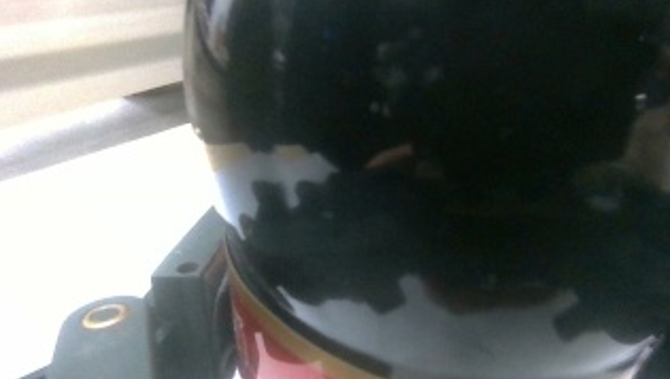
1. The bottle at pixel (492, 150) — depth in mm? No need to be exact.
Approximately 44 mm
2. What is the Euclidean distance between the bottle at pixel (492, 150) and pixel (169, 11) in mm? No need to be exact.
Approximately 1567 mm
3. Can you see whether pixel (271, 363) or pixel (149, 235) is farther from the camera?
Pixel (149, 235)
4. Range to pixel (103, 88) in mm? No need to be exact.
Approximately 1390 mm
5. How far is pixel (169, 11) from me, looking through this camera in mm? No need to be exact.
Approximately 1427 mm
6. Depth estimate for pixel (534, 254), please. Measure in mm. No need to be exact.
Approximately 48 mm
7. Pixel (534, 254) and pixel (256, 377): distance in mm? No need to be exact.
Approximately 54 mm
